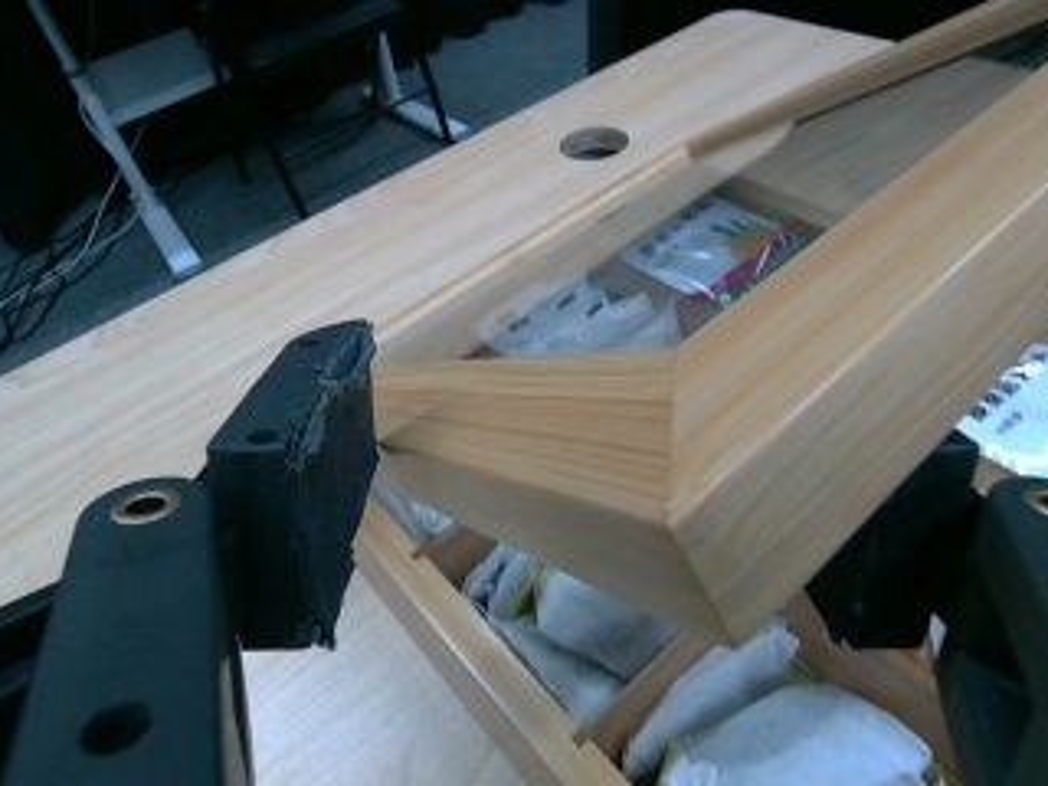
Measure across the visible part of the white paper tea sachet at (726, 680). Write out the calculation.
Real span: about 5.4 cm
Edge pixels: (629, 743), (794, 637)
Span in pixels = sqrt((794 - 629)^2 + (743 - 637)^2) = 196 px
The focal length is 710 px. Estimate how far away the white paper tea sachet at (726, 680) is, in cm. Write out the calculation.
Distance = focal length * real span / span in pixels = 710 * 5.4 / 196 = 19.6 cm
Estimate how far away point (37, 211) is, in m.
1.85
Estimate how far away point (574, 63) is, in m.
2.19
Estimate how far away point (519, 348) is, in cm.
27.9
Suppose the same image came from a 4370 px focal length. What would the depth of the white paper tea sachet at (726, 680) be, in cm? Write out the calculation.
Distance = focal length * real span / span in pixels = 4370 * 5.4 / 196 = 120.4 cm
